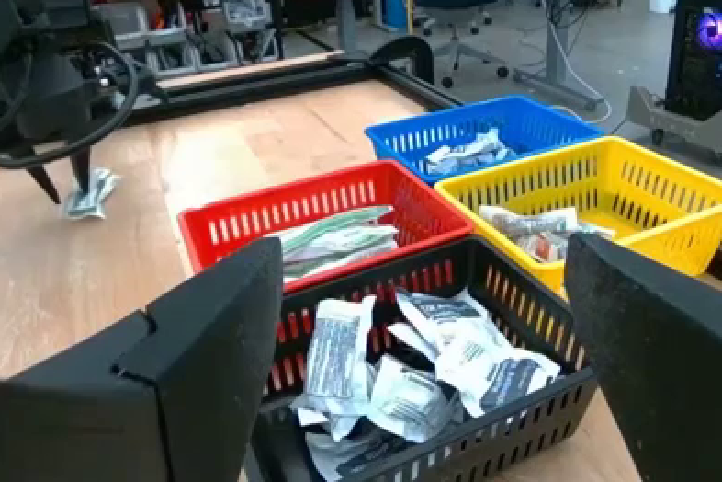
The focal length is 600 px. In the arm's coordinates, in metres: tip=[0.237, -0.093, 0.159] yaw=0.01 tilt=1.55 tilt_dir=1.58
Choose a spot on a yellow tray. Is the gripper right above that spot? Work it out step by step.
Yellow tray: at (665, 206)
Spot straight below the gripper: below the picture
Gap right in the picture ≈ 0.176 m
Gap up in the picture ≈ 0.255 m
Picture right, in the arm's axes = (cos(yaw), sin(yaw)) = (cos(0.01), sin(0.01)) = (1.000, 0.010)
Picture up, in the arm's axes = (-sin(yaw), cos(yaw)) = (-0.010, 1.000)
Move = gap right × picture right + gap up × picture up = 0.176 × (1.000, 0.010) + 0.255 × (-0.010, 1.000) = (0.173, 0.257) m
Target = tip + move = (0.237, -0.093) + (0.173, 0.257) = (0.410, 0.164) m
Length of the move = √(0.173² + 0.257²) = 0.310 m
Lined up (within 0.02 m)? 0.310 ≥ 0.02, so no
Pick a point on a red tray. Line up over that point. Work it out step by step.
Red tray: at (228, 223)
Spot straight below the gripper: below the picture
Gap right in the picture ≈ -0.109 m
Gap up in the picture ≈ 0.247 m
Picture right, in the arm's axes = (cos(yaw), sin(yaw)) = (cos(0.01), sin(0.01)) = (1.000, 0.010)
Picture up, in the arm's axes = (-sin(yaw), cos(yaw)) = (-0.010, 1.000)
Move = gap right × picture right + gap up × picture up = -0.109 × (1.000, 0.010) + 0.247 × (-0.010, 1.000) = (-0.111, 0.246) m
Target = tip + move = (0.237, -0.093) + (-0.111, 0.246) = (0.126, 0.153) m
Length of the move = √((-0.111)² + 0.246²) = 0.270 m
Already lined up (within 0.02 m)? 0.270 ≥ 0.02, so no
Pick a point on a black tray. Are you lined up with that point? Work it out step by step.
Black tray: at (495, 440)
Spot straight below the gripper: below the picture
Gap right in the picture ≈ 0.031 m
Gap up in the picture ≈ 0.087 m
Picture right, in the arm's axes = (cos(yaw), sin(yaw)) = (cos(0.01), sin(0.01)) = (1.000, 0.010)
Picture up, in the arm's axes = (-sin(yaw), cos(yaw)) = (-0.010, 1.000)
Move = gap right × picture right + gap up × picture up = 0.031 × (1.000, 0.010) + 0.087 × (-0.010, 1.000) = (0.030, 0.087) m
Target = tip + move = (0.237, -0.093) + (0.030, 0.087) = (0.267, -0.006) m
Length of the move = √(0.030² + 0.087²) = 0.092 m
Lined up (within 0.02 m)? 0.092 ≥ 0.02, so no
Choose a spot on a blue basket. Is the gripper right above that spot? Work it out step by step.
Blue basket: at (535, 126)
Spot straight below the gripper: below the picture
Gap right in the picture ≈ 0.124 m
Gap up in the picture ≈ 0.383 m
Picture right, in the arm's axes = (cos(yaw), sin(yaw)) = (cos(0.01), sin(0.01)) = (1.000, 0.010)
Picture up, in the arm's axes = (-sin(yaw), cos(yaw)) = (-0.010, 1.000)
Move = gap right × picture right + gap up × picture up = 0.124 × (1.000, 0.010) + 0.383 × (-0.010, 1.000) = (0.120, 0.384) m
Target = tip + move = (0.237, -0.093) + (0.120, 0.384) = (0.357, 0.291) m
Length of the move = √(0.120² + 0.384²) = 0.402 m
Lined up (within 0.02 m)? 0.402 ≥ 0.02, so no
